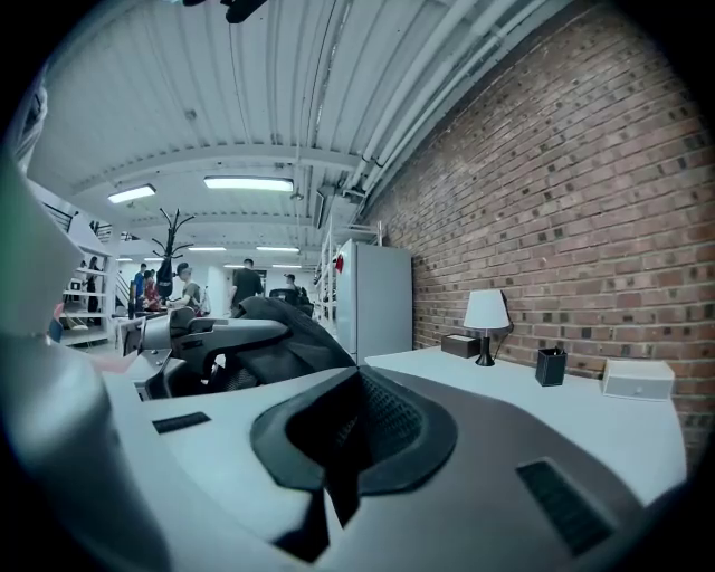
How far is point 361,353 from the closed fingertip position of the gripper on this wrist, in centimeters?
116.2

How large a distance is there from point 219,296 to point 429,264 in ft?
18.112

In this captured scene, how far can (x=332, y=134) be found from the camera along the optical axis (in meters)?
1.537

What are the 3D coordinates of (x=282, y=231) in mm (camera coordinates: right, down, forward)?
(-1972, -1339, 3955)

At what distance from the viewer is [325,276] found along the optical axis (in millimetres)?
2486

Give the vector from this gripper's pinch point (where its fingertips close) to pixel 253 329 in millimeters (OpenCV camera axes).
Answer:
(-93, -11, 33)

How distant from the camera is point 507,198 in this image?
0.646m

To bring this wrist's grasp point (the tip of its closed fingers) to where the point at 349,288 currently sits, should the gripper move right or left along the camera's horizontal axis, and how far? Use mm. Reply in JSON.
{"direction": "left", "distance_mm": 72}

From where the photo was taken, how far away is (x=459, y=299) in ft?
3.227

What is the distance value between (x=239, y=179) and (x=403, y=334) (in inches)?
98.95

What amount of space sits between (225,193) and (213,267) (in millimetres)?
2853

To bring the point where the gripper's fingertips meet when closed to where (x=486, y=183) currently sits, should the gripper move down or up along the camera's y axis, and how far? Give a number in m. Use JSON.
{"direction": "up", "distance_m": 0.633}

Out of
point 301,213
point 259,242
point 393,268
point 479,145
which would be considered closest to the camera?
point 479,145

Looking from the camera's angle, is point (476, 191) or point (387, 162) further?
point (387, 162)

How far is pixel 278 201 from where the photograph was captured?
2.872 meters

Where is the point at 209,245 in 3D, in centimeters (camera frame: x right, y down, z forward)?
(-435.2, -113.9, 386.6)

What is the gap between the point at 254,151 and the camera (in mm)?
1484

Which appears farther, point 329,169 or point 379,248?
point 329,169

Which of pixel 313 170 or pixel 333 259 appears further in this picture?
pixel 313 170

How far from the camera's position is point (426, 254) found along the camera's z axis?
4.294ft

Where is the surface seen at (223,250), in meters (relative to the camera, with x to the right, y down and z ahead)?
(-3.922, -0.975, 4.056)

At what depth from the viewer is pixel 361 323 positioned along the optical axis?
3.930ft

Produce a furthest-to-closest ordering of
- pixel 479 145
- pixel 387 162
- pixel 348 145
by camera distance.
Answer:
pixel 348 145
pixel 387 162
pixel 479 145

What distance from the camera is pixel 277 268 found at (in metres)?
4.333

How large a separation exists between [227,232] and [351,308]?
15.213 ft

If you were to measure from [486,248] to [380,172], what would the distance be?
4.748ft

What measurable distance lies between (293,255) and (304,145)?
2.988 m
